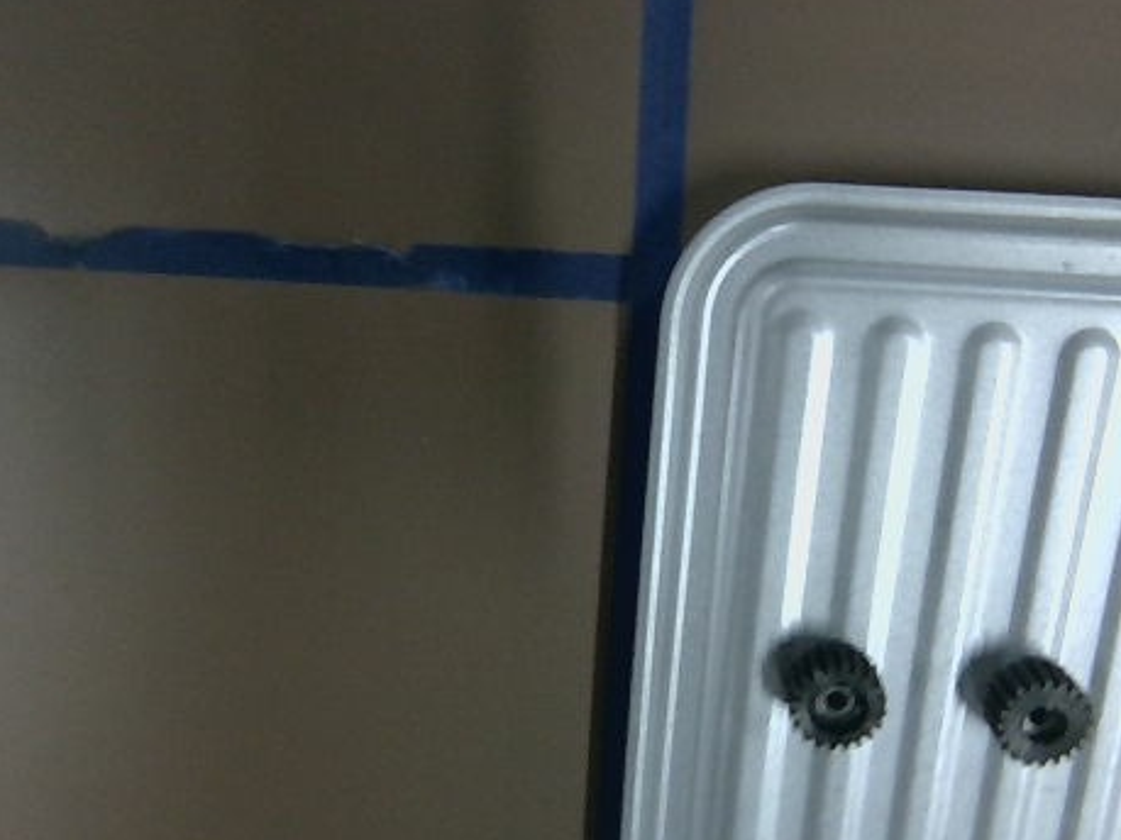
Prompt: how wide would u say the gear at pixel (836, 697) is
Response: 2.0 centimeters

